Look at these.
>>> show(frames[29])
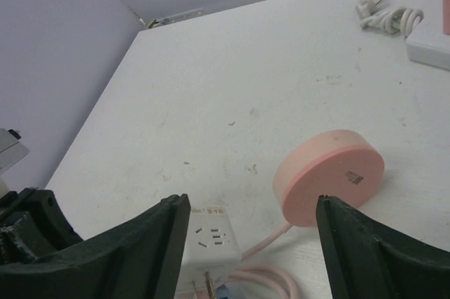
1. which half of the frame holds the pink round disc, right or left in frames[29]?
right
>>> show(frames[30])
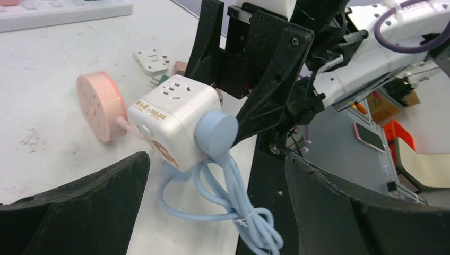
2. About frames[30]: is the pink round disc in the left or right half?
left
